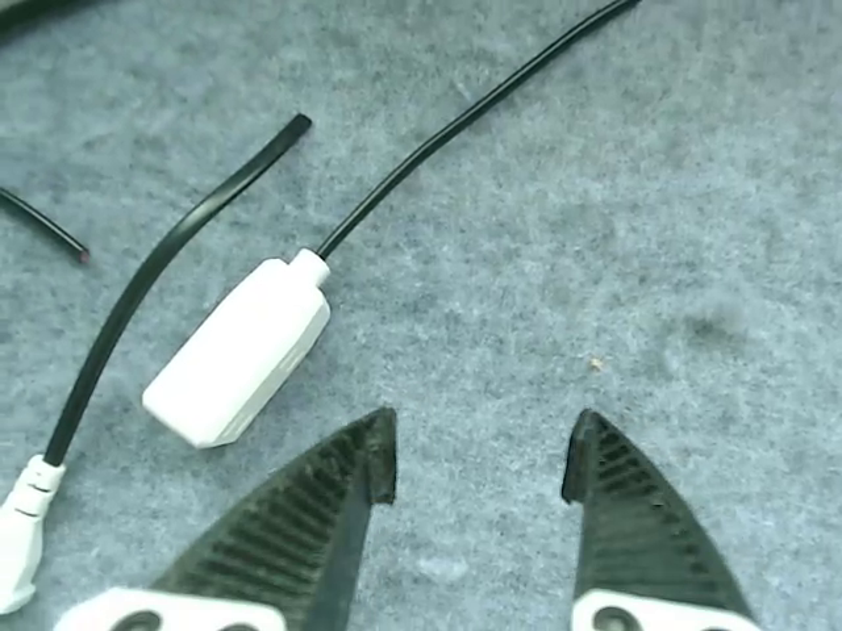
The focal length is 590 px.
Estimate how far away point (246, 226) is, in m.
0.177
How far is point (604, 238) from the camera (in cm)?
18.1
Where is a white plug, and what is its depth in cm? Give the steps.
Location: (258, 334)
Endpoints: (176, 431), (322, 261)
Size in pixels = sqrt((322 - 176)^2 + (431 - 261)^2) = 224 px
Actual size ≈ 5.6 cm
Depth = focal length * actual size / size in pixels = 590 * 5.6 / 224 = 14.8 cm
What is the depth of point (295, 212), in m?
0.178
